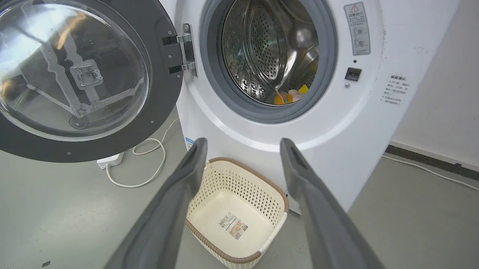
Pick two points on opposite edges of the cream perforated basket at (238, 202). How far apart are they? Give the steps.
Actual size ≈ 25.2 cm
Endpoints: (208, 251), (257, 173)
Size in pixels = √((257 - 208)² + (251 - 173)²) = 92 px
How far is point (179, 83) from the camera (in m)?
0.529
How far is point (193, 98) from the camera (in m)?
0.590
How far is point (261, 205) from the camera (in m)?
0.599
